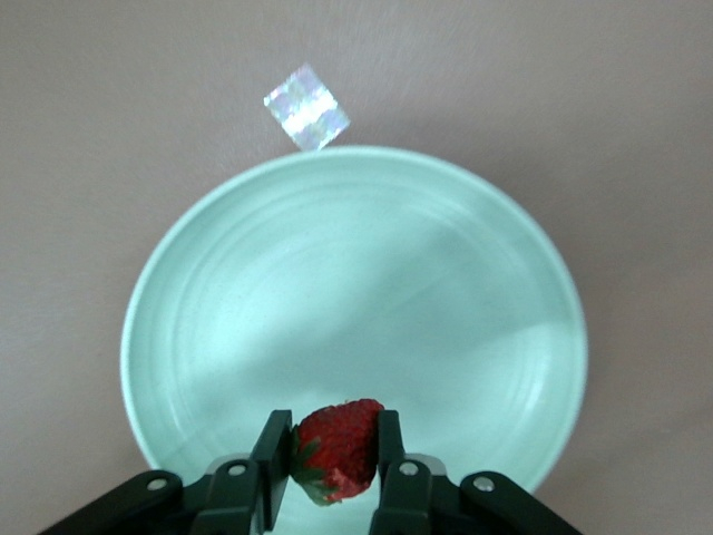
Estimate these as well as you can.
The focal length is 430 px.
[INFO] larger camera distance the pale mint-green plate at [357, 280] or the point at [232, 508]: the pale mint-green plate at [357, 280]
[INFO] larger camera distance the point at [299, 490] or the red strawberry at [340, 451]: the point at [299, 490]
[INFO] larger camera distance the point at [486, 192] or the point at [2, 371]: the point at [2, 371]
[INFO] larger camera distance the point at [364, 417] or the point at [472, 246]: the point at [472, 246]
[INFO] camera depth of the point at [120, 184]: 7.2 in
